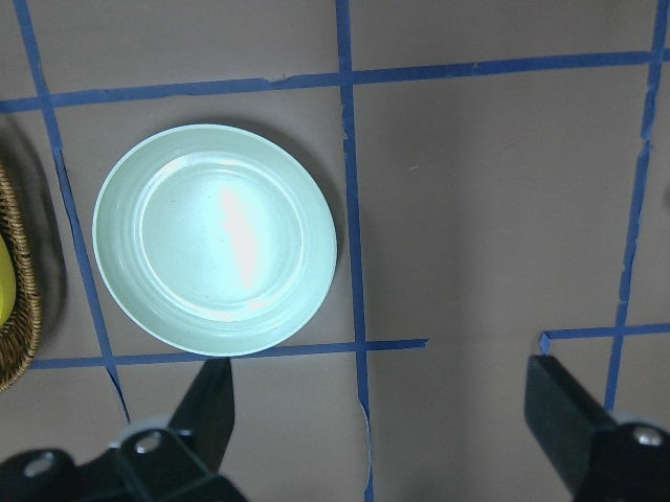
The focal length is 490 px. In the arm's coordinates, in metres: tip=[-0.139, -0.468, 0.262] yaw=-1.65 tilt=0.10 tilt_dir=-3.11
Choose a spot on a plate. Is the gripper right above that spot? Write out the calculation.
Plate: pixel (215, 243)
Going straight down, the gripper lands at: (359, 200)
Gap right in the picture: about -0.123 m
Gap up in the picture: about -0.033 m
Picture right, in the arm's axes = (cos(yaw), sin(yaw)) = (cos(-1.65), sin(-1.65)) = (-0.079, -0.997)
Picture up, in the arm's axes = (-sin(yaw), cos(yaw)) = (0.997, -0.079)
Move = gap right * picture right + gap up * picture up = -0.123 * (-0.079, -0.997) + (-0.033) * (0.997, -0.079) = (-0.023, 0.125) m
Goal = tip + move = (-0.139, -0.468) + (-0.023, 0.125) = (-0.162, -0.343) m
Distance to move = sqrt((-0.023)^2 + 0.125^2) = 0.127 m
Lined up (within 0.02 m)? 0.127 >= 0.02, so no
